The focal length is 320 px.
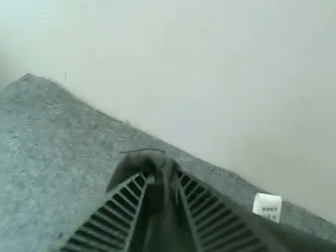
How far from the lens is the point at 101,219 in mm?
96

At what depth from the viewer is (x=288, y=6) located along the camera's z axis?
0.310m

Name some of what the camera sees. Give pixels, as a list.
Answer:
- white label (266, 205)

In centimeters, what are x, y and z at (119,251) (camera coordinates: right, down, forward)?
(-1.3, 3.3, 8.6)

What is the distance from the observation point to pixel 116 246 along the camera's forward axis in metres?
0.088

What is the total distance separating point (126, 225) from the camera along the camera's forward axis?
0.096 meters

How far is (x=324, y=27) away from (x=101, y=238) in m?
0.305

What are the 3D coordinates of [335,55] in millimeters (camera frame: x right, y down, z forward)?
(171, -72, 318)

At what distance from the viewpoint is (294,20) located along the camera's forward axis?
0.315 meters

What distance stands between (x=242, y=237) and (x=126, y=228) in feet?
0.109

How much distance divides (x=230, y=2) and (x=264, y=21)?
0.041m

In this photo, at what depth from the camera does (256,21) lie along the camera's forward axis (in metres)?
0.332

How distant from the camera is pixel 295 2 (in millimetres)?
305

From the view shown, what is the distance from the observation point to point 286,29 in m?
0.323
